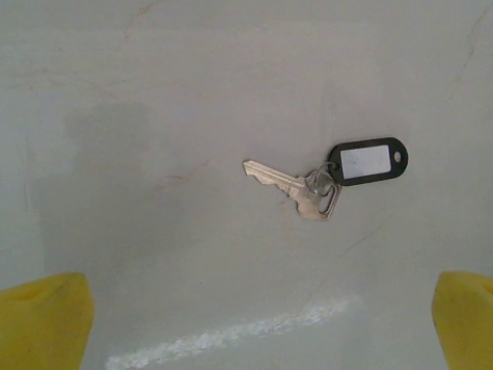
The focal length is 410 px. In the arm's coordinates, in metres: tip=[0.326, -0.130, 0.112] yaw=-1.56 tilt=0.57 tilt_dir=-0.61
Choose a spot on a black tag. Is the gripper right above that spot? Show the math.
Black tag: at (367, 162)
Going straight down, the gripper lands at: (187, 221)
Offset right in the picture ≈ 0.093 m
Offset up in the picture ≈ 0.024 m
Picture right, in the arm's axes = (cos(yaw), sin(yaw)) = (cos(-1.56), sin(-1.56)) = (0.011, -1.000)
Picture up, in the arm's axes = (-sin(yaw), cos(yaw)) = (1.000, 0.011)
Move = offset right * picture right + offset up * picture up = 0.093 * (0.011, -1.000) + 0.024 * (1.000, 0.011) = (0.025, -0.093) m
New position = tip + move = (0.326, -0.130) + (0.025, -0.093) = (0.351, -0.223) m
Length of the move = sqrt(0.025^2 + (-0.093)^2) = 0.096 m
Lined up (within 0.02 m)? 0.096 >= 0.02, so no
